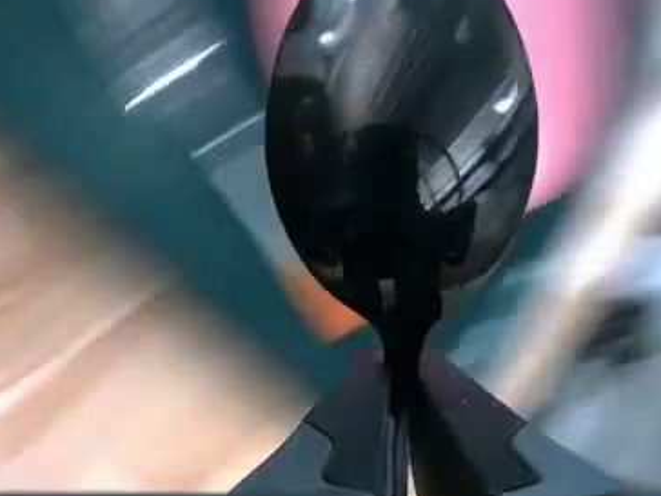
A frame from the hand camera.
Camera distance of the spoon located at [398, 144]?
9.0 cm

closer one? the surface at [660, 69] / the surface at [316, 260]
the surface at [316, 260]

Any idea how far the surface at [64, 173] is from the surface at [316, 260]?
16.7 cm

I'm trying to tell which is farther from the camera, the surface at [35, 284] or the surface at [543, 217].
the surface at [543, 217]

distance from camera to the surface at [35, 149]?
22.0 cm

